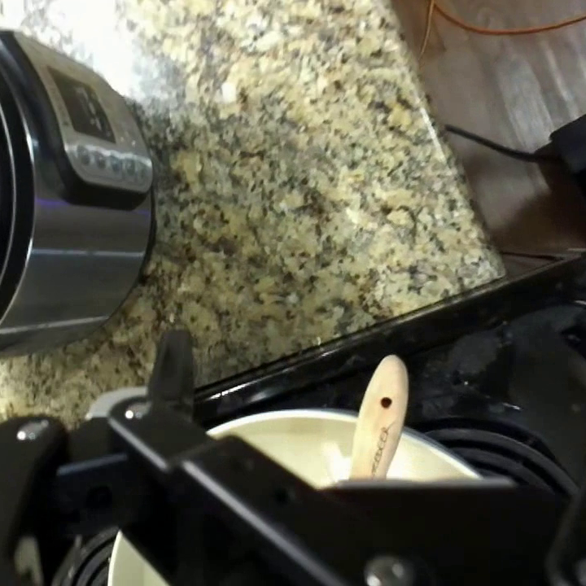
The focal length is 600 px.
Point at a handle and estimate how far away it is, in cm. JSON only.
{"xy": [385, 401], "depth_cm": 30.6}
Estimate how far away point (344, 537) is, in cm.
7.4
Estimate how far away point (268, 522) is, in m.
0.079
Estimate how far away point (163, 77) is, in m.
0.484
